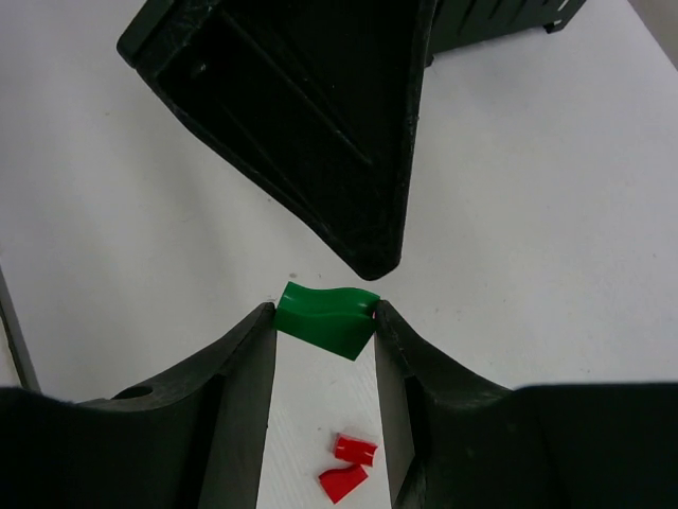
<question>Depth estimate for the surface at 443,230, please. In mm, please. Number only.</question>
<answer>379</answer>
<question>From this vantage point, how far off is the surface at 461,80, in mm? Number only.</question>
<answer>424</answer>
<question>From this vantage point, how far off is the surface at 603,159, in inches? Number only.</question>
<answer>16.6</answer>
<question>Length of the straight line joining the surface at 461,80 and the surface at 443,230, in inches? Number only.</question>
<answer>6.5</answer>
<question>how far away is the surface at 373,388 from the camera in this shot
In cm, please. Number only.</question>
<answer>33.7</answer>
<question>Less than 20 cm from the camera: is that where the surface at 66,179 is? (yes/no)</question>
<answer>No</answer>
